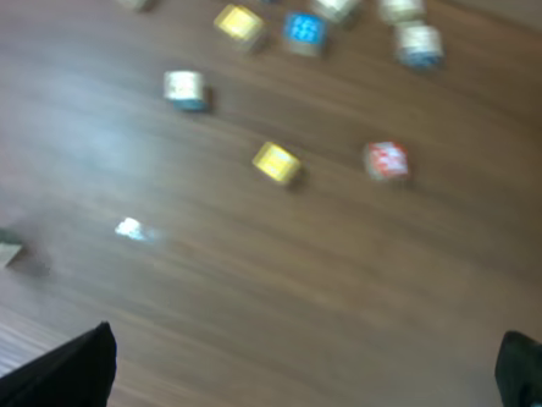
| the surface at (296,400) vs the surface at (108,62) nearer camera | The surface at (296,400). |
| the surface at (209,237) distance from lens | 44.0 cm. |
| nearer item, the surface at (343,329) vs the surface at (119,23) | The surface at (343,329). |
| depth at the surface at (211,242) | 43.9 cm. |
| the surface at (343,329) ↔ the surface at (209,237) distance | 17.5 cm. |
| the surface at (338,323) depth | 41.8 cm. |
| 3D distance between the surface at (296,400) and the surface at (119,23) | 47.0 cm. |
